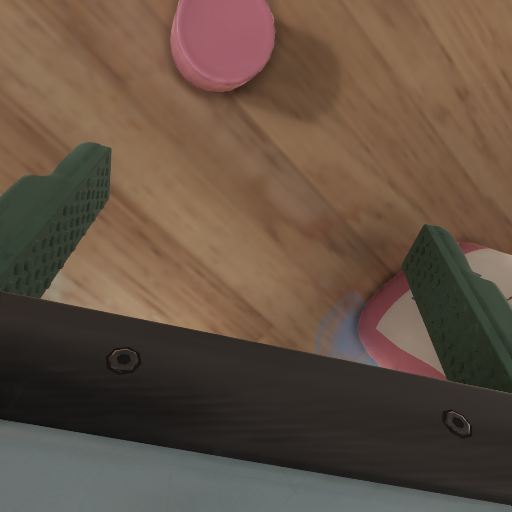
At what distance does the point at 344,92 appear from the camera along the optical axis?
25.8cm

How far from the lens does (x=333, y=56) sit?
25.1 centimetres

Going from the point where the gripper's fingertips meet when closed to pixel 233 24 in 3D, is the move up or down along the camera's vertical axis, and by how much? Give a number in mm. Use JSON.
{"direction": "up", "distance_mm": 94}

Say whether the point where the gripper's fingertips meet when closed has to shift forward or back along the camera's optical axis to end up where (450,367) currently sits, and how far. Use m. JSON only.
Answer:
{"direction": "back", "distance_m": 0.033}

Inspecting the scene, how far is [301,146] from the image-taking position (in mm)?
261

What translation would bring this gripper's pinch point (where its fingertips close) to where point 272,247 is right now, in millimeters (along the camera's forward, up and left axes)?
(122, -11, -7)

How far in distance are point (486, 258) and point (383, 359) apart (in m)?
0.090

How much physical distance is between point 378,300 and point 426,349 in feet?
0.191

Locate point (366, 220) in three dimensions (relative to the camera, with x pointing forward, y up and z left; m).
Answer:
(0.284, 0.024, -0.074)

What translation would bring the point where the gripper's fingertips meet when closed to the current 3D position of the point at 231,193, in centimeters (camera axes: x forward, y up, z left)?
(10.6, 2.2, 1.9)

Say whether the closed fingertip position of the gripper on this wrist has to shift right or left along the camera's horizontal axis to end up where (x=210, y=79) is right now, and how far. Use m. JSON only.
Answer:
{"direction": "left", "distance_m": 0.026}

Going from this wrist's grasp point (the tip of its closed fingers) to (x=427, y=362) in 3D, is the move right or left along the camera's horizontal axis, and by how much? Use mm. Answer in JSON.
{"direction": "right", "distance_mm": 90}

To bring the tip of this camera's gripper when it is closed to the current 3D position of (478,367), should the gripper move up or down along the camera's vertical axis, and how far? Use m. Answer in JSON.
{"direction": "down", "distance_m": 0.044}

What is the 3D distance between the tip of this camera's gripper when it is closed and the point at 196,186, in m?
0.111

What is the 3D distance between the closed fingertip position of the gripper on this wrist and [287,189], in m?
0.118

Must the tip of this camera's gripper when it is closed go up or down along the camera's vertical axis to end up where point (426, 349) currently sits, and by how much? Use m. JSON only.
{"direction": "down", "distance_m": 0.068}

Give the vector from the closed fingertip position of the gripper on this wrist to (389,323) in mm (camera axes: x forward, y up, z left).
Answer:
(114, -59, -80)

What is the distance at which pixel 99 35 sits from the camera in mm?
220

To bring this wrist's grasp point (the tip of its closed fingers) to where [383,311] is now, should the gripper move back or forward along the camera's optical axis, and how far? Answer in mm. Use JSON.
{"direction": "forward", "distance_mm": 125}
